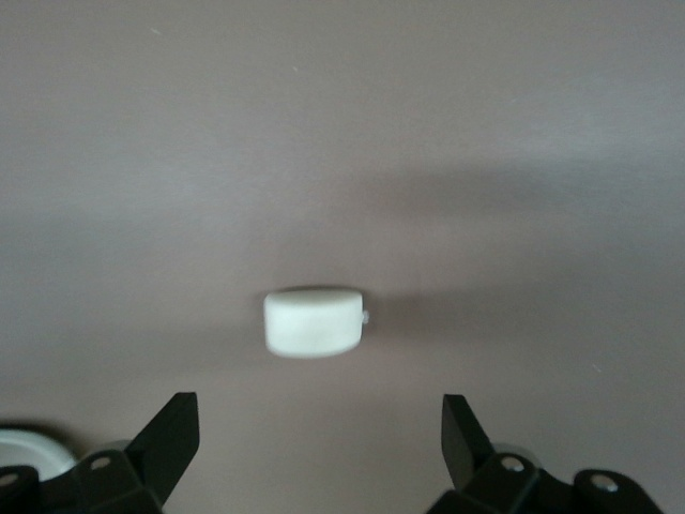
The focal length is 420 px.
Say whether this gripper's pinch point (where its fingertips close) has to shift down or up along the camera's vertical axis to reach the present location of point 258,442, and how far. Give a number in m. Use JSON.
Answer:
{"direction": "down", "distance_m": 0.070}

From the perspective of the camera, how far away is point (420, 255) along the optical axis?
0.903ft

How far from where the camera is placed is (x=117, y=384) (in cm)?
29.5

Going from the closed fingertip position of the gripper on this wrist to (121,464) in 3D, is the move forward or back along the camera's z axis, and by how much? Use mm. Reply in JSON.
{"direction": "back", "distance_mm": 60}

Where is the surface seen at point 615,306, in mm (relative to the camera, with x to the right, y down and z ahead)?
(183, 31, 278)

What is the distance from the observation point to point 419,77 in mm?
256

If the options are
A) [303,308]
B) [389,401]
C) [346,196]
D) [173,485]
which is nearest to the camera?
[173,485]

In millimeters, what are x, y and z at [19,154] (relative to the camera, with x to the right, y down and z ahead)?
(-213, -70, 269)

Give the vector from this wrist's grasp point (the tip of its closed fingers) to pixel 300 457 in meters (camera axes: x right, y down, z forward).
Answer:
(-0.023, 0.081, 0.138)

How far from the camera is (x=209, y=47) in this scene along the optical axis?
25.5cm

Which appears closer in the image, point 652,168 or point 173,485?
point 173,485

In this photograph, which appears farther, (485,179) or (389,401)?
(389,401)

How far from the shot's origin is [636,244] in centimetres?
27.1

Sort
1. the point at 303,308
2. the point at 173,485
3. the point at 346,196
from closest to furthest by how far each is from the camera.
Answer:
the point at 173,485 < the point at 303,308 < the point at 346,196

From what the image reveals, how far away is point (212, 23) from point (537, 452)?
0.363m

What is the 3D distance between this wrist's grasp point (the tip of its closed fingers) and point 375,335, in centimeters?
12.6

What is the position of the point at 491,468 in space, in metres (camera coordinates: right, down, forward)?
(0.037, 0.052, 0.104)

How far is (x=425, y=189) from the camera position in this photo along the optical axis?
268 mm

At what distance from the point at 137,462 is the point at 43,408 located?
9.98 inches

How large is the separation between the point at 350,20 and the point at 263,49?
0.184 ft

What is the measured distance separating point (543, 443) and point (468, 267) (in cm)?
14.3

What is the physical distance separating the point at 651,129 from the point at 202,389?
0.344 metres

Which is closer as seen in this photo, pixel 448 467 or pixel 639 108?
pixel 448 467

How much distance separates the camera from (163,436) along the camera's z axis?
122 mm

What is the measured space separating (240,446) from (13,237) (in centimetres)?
21.3

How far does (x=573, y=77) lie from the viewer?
0.254 metres

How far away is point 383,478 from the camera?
304 millimetres
